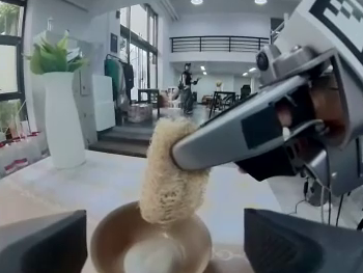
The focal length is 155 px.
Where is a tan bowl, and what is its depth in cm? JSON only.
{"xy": [151, 252], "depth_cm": 15.0}
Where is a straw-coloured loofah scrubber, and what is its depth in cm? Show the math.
Location: (174, 172)
Endpoints: (146, 166), (209, 176)
Size in the image = √((209 - 146)² + (176 - 166)²) = 64 px
Physical size ≈ 5.4 cm
Depth = focal length · physical size / size in the image = 155 · 5.4 / 64 = 13.1 cm
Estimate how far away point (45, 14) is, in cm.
173.3
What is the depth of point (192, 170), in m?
0.12
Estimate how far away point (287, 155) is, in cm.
12.5
